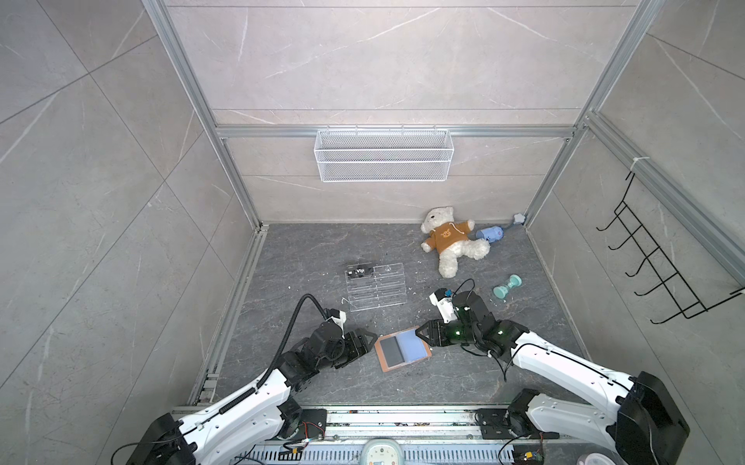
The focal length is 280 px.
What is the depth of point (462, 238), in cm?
106.2
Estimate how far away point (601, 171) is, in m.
0.86
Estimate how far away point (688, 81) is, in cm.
62.2
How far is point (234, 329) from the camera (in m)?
0.93
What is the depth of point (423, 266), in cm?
109.0
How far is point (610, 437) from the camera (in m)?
0.46
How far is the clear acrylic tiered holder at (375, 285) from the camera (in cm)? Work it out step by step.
Opposite edges: (373, 263), (377, 307)
Actual span ≈ 15.1 cm
Apparent span = √((377 − 373)² + (307 − 263)²) = 44 px
Distance = focal length × actual span / apparent span = 280 × 15.1 / 44 = 96.1 cm
